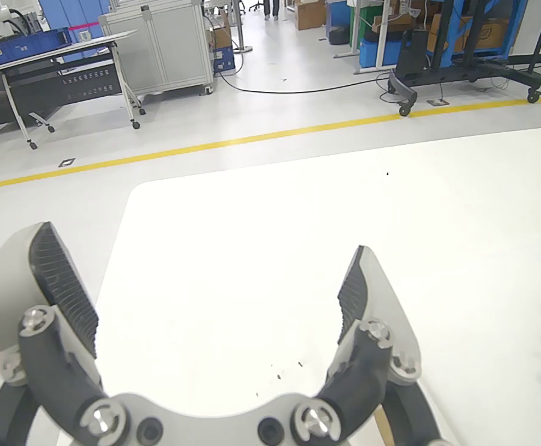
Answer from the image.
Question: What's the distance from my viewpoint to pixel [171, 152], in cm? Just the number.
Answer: 198.6

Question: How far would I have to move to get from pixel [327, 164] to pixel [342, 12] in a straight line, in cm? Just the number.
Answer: 461.0

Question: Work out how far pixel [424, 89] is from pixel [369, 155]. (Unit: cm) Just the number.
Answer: 241.1

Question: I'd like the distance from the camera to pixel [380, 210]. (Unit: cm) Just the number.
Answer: 41.2

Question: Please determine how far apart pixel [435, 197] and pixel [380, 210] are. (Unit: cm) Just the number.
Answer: 8.0

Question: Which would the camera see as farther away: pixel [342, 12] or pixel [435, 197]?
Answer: pixel [342, 12]

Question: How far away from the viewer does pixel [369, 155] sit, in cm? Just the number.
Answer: 50.4

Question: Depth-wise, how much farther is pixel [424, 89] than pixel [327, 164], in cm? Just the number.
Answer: 197.6

